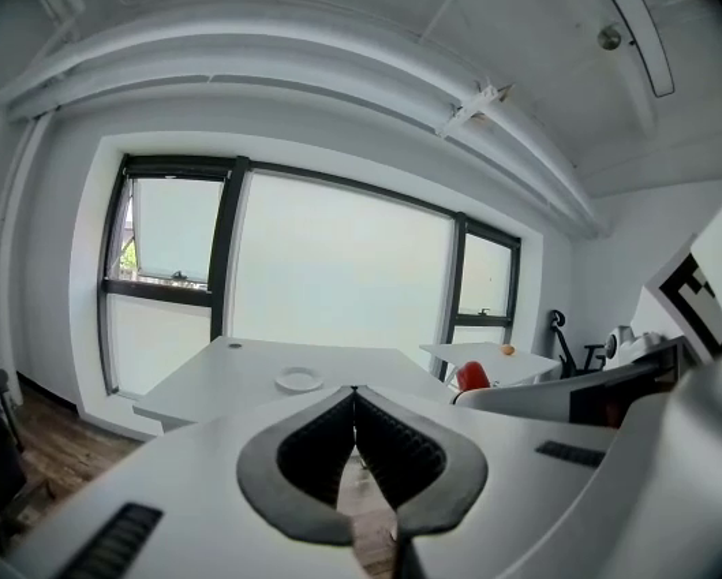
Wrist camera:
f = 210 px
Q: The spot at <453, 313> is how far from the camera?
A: The camera is 60 in from the spot at <453, 313>.
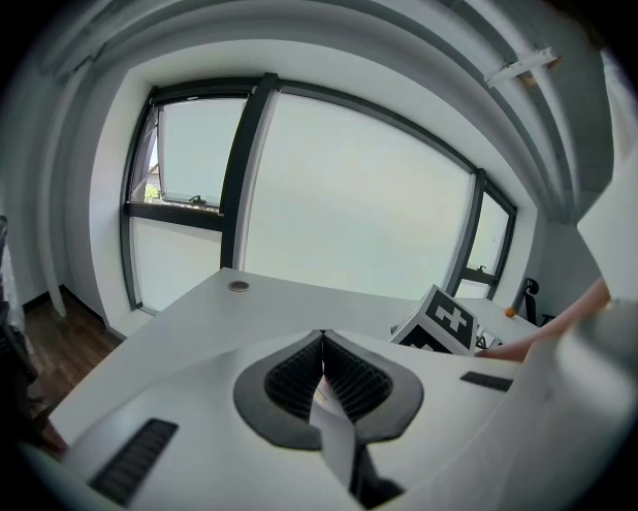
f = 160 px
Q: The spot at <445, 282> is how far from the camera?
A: The camera is 41 in from the spot at <445, 282>.
